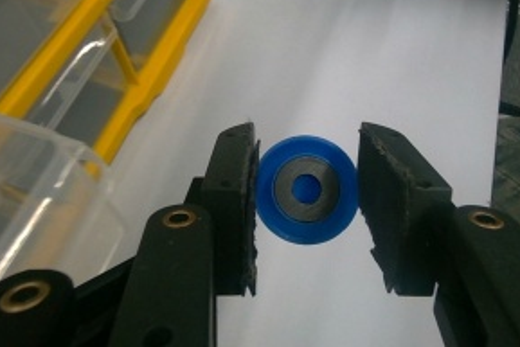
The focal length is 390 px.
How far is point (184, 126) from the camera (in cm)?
33.6
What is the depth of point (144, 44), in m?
0.33
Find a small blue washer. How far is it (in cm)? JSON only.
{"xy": [306, 196], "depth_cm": 8.9}
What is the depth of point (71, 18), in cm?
23.2
